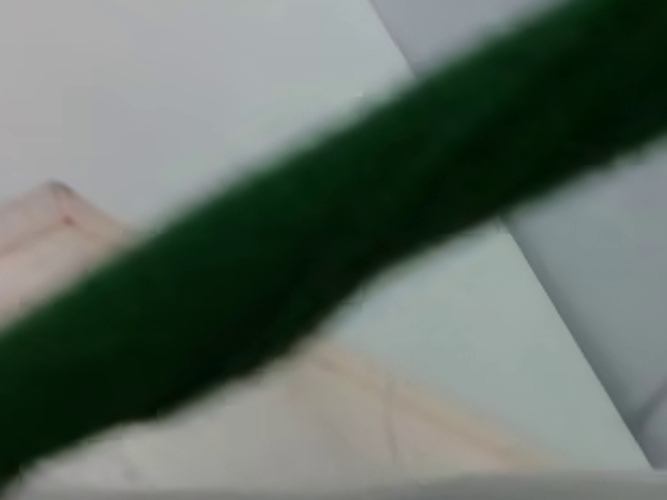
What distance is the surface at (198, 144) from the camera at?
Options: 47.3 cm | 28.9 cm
47.3 cm
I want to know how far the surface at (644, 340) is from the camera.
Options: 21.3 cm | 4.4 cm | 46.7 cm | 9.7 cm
46.7 cm
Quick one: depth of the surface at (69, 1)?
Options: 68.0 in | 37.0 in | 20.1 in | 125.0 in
20.1 in
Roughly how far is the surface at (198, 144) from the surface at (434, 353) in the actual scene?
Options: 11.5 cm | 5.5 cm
11.5 cm
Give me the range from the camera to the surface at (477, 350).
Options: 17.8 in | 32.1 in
17.8 in
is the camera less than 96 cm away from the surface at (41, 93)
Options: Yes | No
Yes
